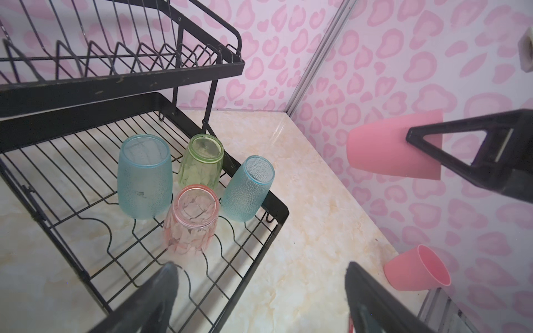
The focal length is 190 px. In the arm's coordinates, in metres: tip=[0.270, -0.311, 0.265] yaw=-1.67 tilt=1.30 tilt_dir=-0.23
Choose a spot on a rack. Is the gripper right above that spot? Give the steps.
Rack: pixel (60, 146)
Going straight down, the gripper lands: below the image
Error right in the image ≈ -0.284 m
Error up in the image ≈ 0.232 m
Image right, in the arm's axes = (cos(yaw), sin(yaw)) = (cos(-1.67), sin(-1.67)) = (-0.099, -0.995)
Image up, in the arm's axes = (-sin(yaw), cos(yaw)) = (0.995, -0.099)
Move = error right · image right + error up · image up = -0.284 · (-0.099, -0.995) + 0.232 · (0.995, -0.099) = (0.259, 0.260) m
New position = tip + move = (0.270, -0.311) + (0.259, 0.260) = (0.529, -0.051) m
Length of the move = √(0.259² + 0.260²) = 0.367 m
Lined up (within 0.02 m)? 0.367 ≥ 0.02, so no
